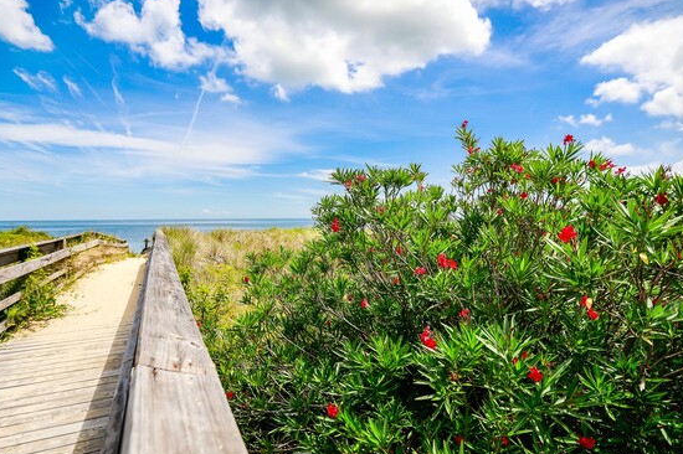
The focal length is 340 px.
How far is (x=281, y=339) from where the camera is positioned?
3.81 m

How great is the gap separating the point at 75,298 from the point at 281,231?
13.8 metres

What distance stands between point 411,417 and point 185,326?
5.95 ft

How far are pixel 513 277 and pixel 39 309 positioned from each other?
7.55 metres

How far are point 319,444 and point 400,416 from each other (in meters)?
0.83

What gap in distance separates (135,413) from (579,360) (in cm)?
241

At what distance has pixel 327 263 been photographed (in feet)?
13.7

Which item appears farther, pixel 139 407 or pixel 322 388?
pixel 322 388

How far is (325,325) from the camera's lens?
404 cm

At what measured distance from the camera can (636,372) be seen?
68.1 inches

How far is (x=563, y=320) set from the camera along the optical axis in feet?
7.08

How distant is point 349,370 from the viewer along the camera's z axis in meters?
3.07

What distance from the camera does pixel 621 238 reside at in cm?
194

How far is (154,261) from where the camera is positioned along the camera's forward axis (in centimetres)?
364

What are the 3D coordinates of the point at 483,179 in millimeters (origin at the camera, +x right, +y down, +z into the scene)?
(1597, -523, 3854)

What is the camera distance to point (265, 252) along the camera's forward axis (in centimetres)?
441

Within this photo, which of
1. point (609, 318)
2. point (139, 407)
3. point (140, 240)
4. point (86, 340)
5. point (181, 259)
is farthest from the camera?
point (140, 240)

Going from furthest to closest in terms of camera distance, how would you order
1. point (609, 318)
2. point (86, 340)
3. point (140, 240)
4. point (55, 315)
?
point (140, 240) > point (55, 315) > point (86, 340) > point (609, 318)

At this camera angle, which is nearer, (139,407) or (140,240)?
(139,407)

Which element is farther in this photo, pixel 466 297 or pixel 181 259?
pixel 181 259

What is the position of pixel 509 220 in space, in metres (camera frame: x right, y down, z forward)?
(1.54, -0.05, 3.13)

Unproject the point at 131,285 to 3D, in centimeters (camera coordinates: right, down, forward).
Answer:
(-572, 163, 904)

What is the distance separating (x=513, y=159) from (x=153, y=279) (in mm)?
3483
